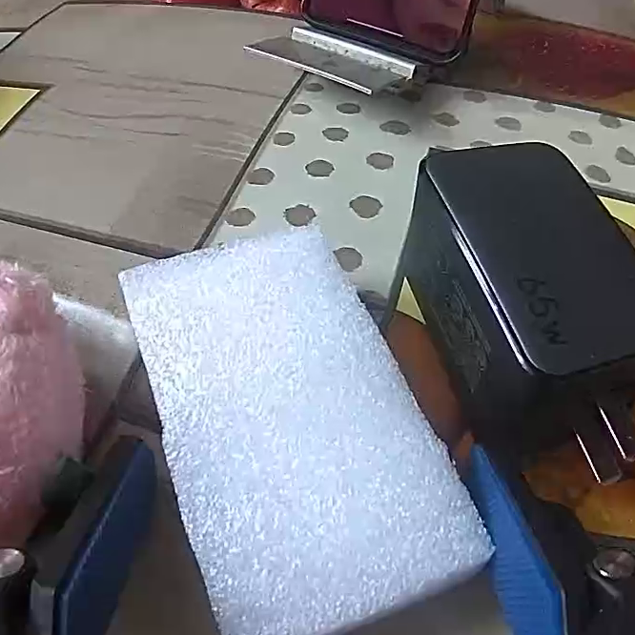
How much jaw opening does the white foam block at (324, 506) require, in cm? Best guess: 4.8 centimetres.
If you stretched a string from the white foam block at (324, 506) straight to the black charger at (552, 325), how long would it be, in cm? The distance is about 5.3 centimetres.
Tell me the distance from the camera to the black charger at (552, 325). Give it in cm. 10.3 centimetres from the camera.
